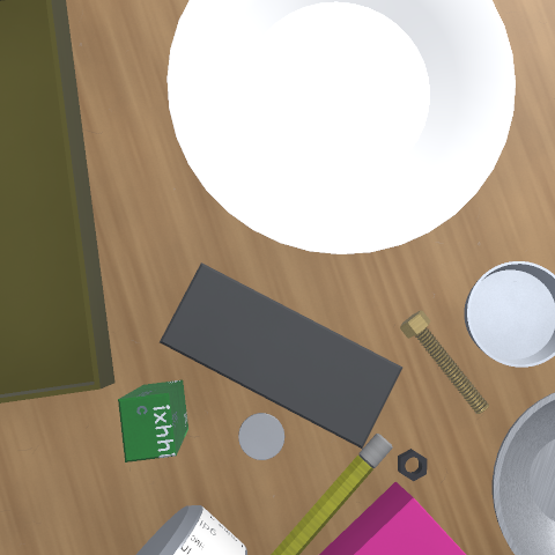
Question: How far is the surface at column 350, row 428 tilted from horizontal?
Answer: 0 deg

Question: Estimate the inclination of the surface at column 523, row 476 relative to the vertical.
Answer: 59 deg

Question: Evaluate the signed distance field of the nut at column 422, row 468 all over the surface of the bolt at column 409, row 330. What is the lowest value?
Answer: 3 centimetres

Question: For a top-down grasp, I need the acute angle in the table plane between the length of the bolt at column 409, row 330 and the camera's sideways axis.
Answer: 52 deg

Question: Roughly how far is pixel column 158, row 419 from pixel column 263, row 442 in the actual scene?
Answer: 9 centimetres

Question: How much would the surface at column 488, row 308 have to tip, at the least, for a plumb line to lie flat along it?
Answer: 90 deg

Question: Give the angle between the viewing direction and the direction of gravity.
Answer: 6 deg

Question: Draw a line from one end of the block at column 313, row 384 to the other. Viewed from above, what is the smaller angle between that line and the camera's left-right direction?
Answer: 27 deg

